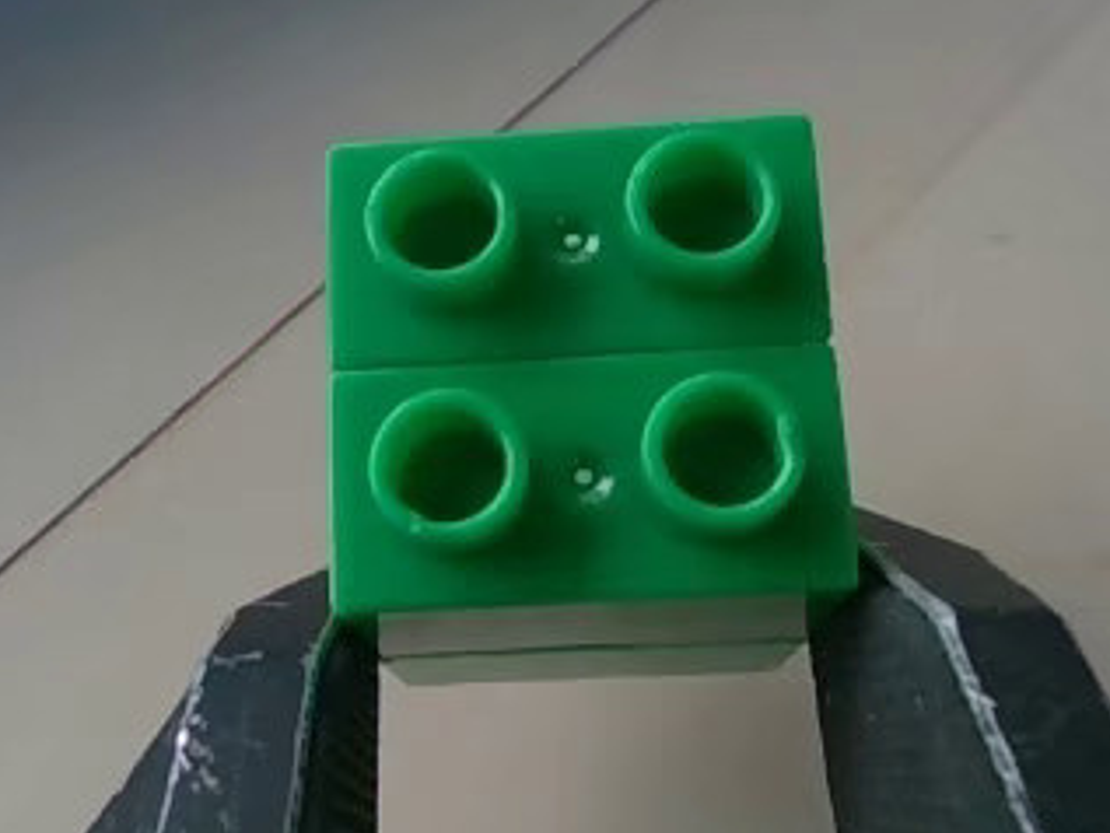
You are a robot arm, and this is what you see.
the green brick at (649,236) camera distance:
88 millimetres
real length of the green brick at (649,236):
32 millimetres
